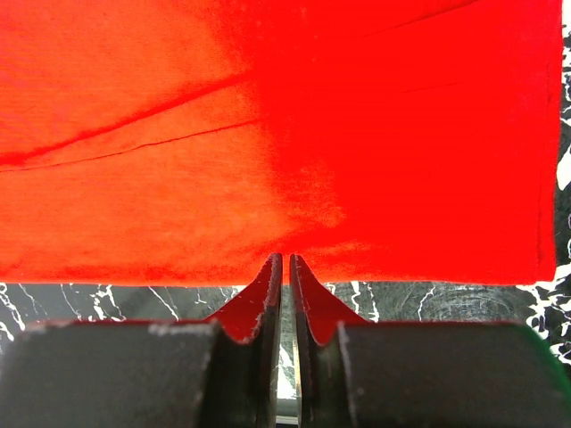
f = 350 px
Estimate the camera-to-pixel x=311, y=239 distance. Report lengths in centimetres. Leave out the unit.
20.2

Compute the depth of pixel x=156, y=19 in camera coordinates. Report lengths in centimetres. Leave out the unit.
18.4

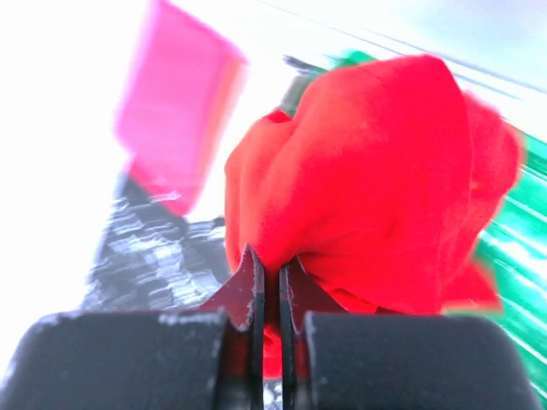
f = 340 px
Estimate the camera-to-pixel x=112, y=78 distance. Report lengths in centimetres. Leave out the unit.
51.5

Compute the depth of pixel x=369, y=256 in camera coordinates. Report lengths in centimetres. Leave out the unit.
13.3

